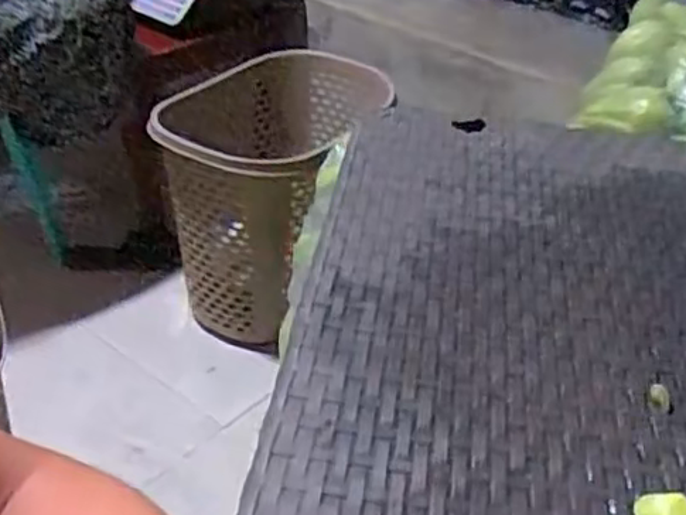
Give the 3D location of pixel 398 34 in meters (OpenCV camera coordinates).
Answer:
(0.105, -0.424, 1.550)

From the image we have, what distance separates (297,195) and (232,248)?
0.585ft

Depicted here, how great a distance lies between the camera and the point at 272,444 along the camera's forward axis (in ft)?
1.35

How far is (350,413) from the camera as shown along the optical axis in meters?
0.42

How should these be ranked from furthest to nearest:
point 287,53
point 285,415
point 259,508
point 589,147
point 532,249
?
point 287,53 → point 589,147 → point 532,249 → point 285,415 → point 259,508

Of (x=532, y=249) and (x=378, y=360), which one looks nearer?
(x=378, y=360)

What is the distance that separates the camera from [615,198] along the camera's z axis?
61.7 centimetres

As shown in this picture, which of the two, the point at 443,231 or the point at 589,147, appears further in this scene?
the point at 589,147

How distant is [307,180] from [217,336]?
1.337 ft

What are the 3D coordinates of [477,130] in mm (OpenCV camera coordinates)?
(112, -106, 678)

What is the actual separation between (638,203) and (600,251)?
0.08 meters

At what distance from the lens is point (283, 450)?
1.336 feet

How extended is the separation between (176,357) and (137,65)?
49.5cm

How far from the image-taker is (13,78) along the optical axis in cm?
125.9

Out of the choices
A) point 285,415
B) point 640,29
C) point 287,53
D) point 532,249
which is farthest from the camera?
point 287,53

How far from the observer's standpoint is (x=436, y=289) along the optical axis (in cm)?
51.1

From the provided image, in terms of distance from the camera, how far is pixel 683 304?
51.3 centimetres

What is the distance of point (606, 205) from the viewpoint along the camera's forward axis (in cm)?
60.8

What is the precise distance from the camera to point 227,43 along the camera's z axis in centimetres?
150.3

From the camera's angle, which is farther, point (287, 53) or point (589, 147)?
point (287, 53)

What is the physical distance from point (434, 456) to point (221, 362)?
104.0cm

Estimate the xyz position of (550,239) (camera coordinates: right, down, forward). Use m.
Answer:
(0.144, -0.012, 0.560)

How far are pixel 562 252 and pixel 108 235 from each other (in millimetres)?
1164
